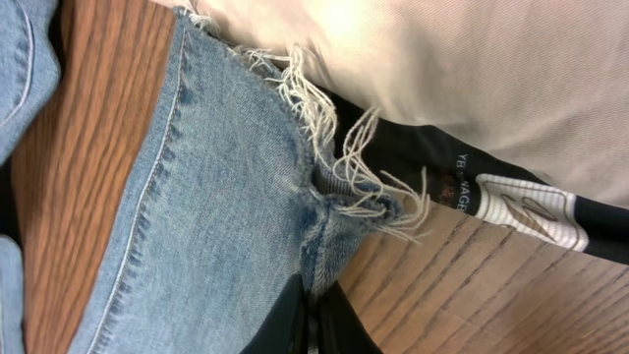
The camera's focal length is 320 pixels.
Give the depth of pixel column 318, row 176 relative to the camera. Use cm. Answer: Around 12.9 cm.
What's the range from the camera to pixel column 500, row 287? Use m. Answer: Around 0.137 m.
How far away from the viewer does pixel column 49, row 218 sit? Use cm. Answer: Around 21.5 cm.
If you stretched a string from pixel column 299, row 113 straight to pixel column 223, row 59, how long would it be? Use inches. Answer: Around 1.6 in.
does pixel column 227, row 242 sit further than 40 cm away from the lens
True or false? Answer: False.
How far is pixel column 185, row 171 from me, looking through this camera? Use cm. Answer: Around 16.1 cm.
